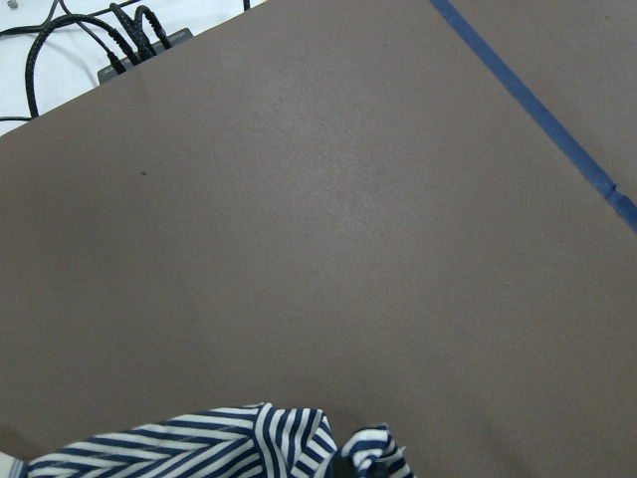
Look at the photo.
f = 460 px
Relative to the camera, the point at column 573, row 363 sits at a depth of 21.4cm.
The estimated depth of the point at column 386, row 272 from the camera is 23.8cm.
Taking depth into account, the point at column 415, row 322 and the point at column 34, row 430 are 19.6cm apart.
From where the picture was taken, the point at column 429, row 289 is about 23.3cm away.
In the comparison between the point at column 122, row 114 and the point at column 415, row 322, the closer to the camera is the point at column 415, row 322.
